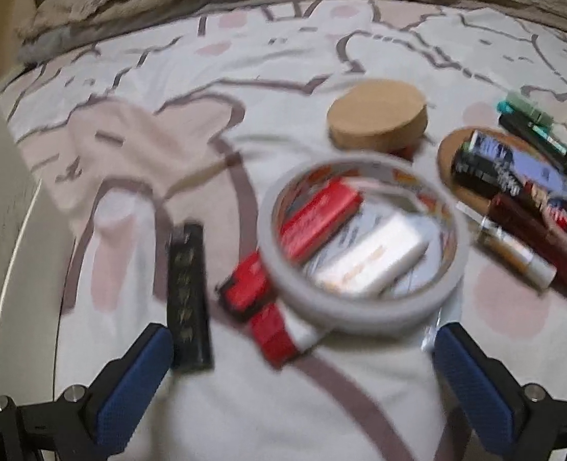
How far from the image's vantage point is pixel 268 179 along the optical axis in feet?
0.60

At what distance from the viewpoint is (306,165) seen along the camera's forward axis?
0.15 meters

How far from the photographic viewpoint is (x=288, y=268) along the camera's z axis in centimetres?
11.6

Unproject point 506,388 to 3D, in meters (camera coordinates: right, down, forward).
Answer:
(0.059, 0.042, 0.060)

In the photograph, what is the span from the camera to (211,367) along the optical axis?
11.9cm

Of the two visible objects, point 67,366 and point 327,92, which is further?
point 327,92

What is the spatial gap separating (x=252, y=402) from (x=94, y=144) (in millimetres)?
228

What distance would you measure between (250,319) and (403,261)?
6.9 centimetres

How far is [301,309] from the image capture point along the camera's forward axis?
115 millimetres

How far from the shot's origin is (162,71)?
0.31 meters

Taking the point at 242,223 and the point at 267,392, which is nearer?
the point at 267,392

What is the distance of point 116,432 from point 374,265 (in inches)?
4.27

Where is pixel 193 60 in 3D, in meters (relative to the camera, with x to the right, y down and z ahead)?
(-0.109, -0.201, 0.323)

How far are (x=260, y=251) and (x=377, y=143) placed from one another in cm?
10.2

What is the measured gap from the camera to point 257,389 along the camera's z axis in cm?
11.1

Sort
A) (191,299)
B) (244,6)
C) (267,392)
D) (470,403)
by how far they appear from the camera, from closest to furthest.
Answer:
(470,403) → (267,392) → (191,299) → (244,6)

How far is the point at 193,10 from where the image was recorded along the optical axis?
49.6 centimetres

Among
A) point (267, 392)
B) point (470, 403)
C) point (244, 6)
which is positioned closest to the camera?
point (470, 403)

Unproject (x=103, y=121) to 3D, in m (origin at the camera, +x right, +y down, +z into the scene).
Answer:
(-0.164, -0.099, 0.239)

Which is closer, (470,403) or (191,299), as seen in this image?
(470,403)

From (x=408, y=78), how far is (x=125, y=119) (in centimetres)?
25.5

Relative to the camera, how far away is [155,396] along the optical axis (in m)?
0.11

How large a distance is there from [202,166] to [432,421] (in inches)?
7.46
